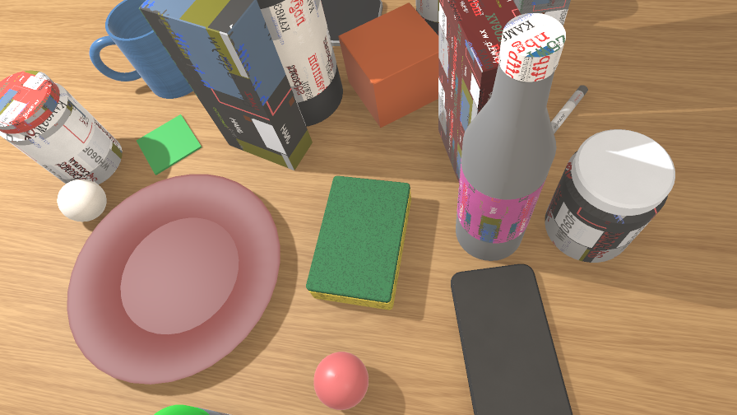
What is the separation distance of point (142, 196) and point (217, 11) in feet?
0.74

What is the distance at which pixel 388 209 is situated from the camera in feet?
1.41

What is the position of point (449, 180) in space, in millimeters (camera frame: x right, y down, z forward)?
(79, -26, 469)

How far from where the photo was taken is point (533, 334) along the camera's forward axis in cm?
38.5

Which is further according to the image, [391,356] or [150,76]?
[150,76]

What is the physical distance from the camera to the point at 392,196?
436mm

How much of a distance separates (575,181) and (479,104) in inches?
3.62

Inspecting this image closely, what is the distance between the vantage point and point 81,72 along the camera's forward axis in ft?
1.99

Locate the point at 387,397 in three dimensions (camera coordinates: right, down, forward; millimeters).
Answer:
(15, 152, 385)

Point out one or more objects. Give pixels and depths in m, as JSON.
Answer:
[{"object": "pen", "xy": [568, 107], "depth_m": 0.479}, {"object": "box", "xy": [234, 73], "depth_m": 0.380}, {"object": "mug", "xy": [139, 52], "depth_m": 0.500}, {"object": "ball", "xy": [340, 380], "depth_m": 0.355}]

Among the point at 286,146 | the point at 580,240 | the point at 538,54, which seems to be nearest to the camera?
the point at 538,54

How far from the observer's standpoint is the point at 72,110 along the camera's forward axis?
0.46m

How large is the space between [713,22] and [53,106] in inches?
26.36

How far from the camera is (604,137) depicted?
0.35 m

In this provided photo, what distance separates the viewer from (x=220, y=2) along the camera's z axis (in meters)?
0.35

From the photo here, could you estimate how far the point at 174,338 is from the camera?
0.42 m

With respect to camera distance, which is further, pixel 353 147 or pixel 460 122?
pixel 353 147

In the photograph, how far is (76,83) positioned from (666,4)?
70.2 centimetres
